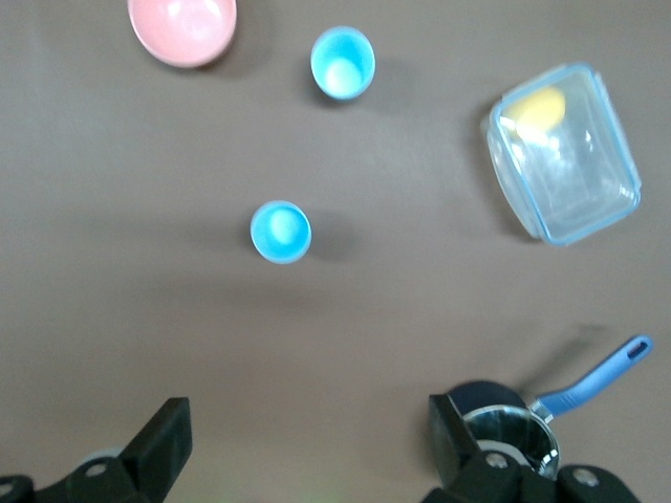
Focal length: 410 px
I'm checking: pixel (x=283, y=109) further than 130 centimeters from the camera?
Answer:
Nope.
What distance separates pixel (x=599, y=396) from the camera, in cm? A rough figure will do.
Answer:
64 centimeters.
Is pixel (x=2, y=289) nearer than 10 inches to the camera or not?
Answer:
Nope.
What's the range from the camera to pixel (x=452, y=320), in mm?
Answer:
620 millimeters.
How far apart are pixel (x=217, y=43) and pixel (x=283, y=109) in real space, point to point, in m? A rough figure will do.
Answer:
0.12 meters.
